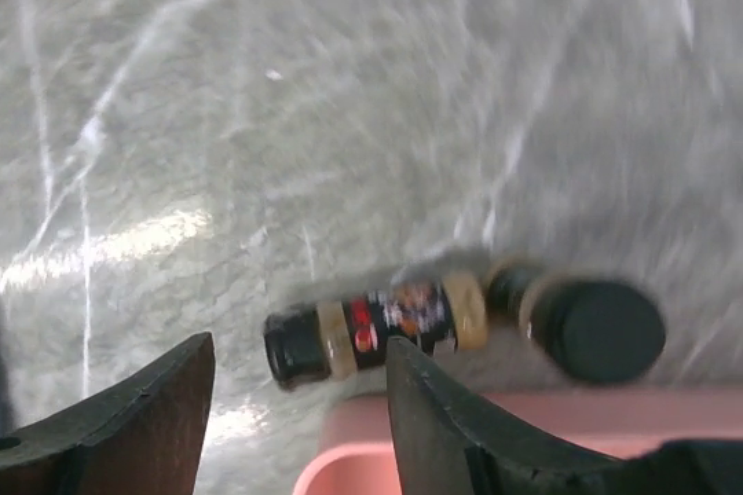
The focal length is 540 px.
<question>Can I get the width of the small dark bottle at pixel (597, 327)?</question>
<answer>~1.3in</answer>
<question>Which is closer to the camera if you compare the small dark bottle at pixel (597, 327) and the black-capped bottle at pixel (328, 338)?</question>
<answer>the small dark bottle</answer>
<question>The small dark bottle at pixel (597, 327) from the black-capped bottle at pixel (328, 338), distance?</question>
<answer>~4.6in</answer>
